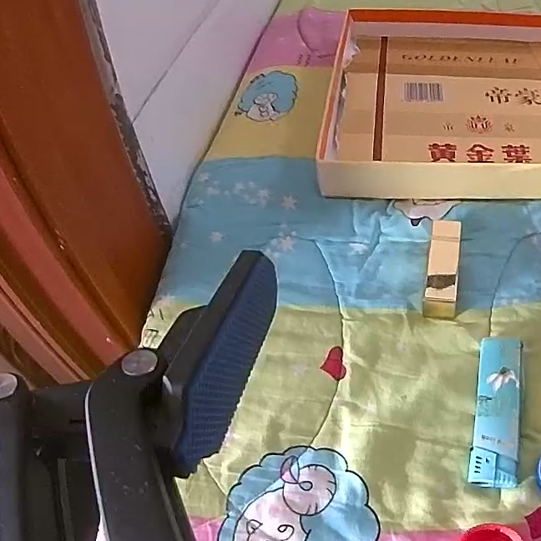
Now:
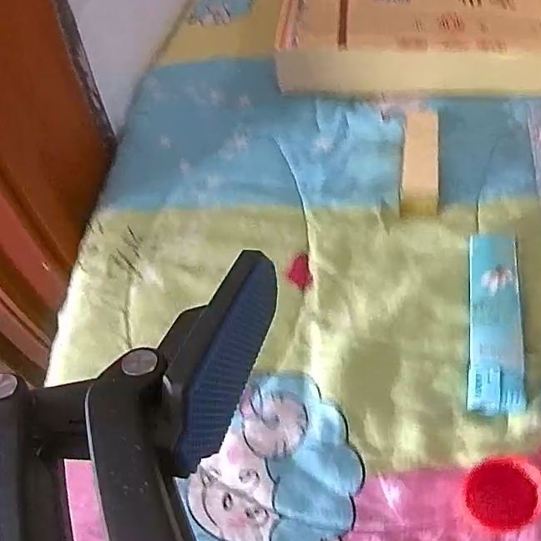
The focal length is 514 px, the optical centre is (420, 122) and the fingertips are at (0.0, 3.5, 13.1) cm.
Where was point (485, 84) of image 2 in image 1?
[507, 193]
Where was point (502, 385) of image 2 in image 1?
[497, 466]
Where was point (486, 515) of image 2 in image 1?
out of view
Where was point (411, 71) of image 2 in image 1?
[440, 179]
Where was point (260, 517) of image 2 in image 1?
out of view
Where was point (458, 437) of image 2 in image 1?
[459, 507]
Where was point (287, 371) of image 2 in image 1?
[321, 446]
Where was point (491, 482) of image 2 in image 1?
out of view
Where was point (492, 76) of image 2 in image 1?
[513, 184]
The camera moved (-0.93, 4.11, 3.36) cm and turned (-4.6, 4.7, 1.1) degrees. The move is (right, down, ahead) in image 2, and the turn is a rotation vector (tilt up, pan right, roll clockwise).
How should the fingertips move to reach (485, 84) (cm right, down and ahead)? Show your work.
Same point in image 1: (507, 193)
Lens distortion: small
With the camera's turn undone = (507, 193) rotated by (4.6, -4.7, -1.1) degrees = (465, 150)
Disparity in y = 150 - 84 = 66 px
Pixels from centre = 150 - 122 = 28 px
Depth = (focal length * move down - pixels from centre * move ahead) / disparity = (514 * 4.11 - 28 * 3.36) / 66 = (2112.54 - 94.08) / 66 = 2018.46 / 66 = 30.6 cm
Right of the camera = (x - centre x) * depth / focal length = (485 - 420) * 30.6 / 514 = 3.9 cm
Down from the camera = (y - centre y) * depth / focal length = (84 - 122) * 30.6 / 514 = -2.3 cm
Offset = (right, down, depth) - fingertips = (3.9, -2.3, 30.6) - (0.0, 3.5, 13.1) = (3.9, -5.8, 17.5) cm
Is that point where the fingertips would close? no
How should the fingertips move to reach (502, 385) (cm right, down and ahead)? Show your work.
Same point in image 1: (497, 466)
Lens distortion: too large to triangulate
Depth ≈ 17.4 cm
Right of the camera ≈ 3.1 cm
Down from the camera ≈ 9.9 cm
Offset = (right, down, depth) - fingertips = (3.1, 9.9, 17.4) - (0.0, 3.5, 13.1) = (3.1, 6.4, 4.3) cm
Is that point where the fingertips would close? no
